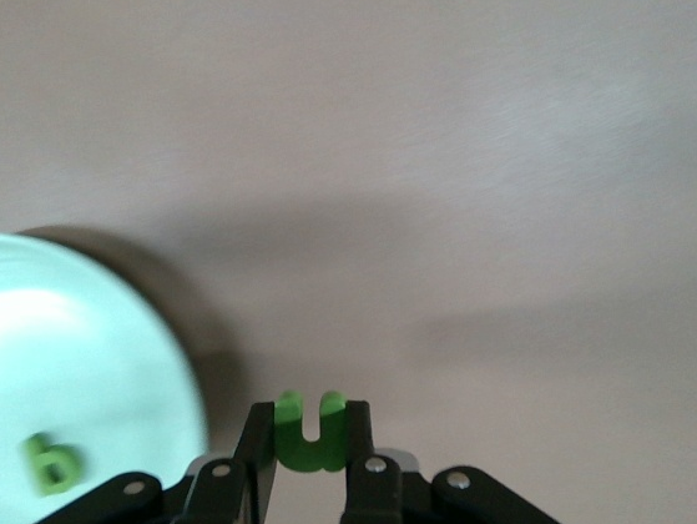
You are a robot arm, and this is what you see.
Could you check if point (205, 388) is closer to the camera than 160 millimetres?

no

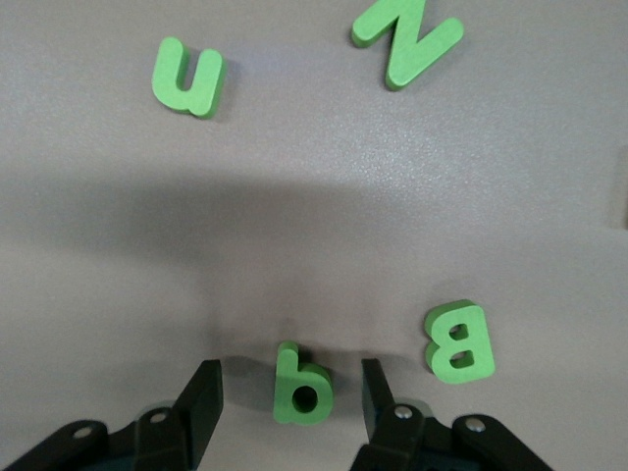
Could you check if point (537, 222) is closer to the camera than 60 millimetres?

no

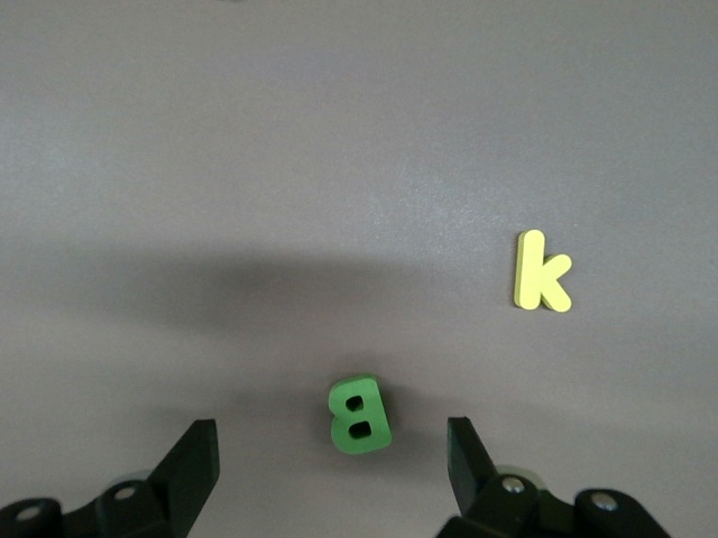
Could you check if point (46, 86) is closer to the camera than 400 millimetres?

yes

